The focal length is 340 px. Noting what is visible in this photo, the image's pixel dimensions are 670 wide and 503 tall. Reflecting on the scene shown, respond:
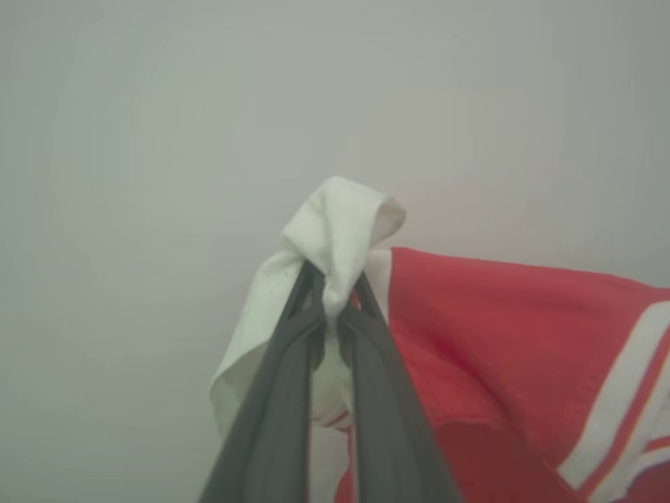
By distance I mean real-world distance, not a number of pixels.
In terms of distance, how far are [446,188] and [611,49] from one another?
157 mm

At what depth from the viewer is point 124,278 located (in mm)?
312

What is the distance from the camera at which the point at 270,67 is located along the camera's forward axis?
0.810 ft

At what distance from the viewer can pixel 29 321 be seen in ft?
1.074

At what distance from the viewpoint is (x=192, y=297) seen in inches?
12.61

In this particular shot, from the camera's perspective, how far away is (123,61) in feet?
0.794

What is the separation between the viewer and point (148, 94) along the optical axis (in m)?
0.255

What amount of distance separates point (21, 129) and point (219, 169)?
0.517 feet

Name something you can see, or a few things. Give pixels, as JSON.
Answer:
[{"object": "garment", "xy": [527, 349]}]

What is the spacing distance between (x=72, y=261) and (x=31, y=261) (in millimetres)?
38

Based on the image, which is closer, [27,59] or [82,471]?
[27,59]

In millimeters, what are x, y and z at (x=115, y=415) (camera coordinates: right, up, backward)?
(-203, -151, -321)

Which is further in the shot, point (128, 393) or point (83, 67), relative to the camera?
point (128, 393)

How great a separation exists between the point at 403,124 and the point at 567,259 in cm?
20.1

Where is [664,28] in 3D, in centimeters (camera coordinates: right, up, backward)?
(24.9, 16.8, -23.3)

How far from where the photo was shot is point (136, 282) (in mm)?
314

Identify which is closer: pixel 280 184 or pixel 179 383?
pixel 280 184

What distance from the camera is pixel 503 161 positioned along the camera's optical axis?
27.1 cm
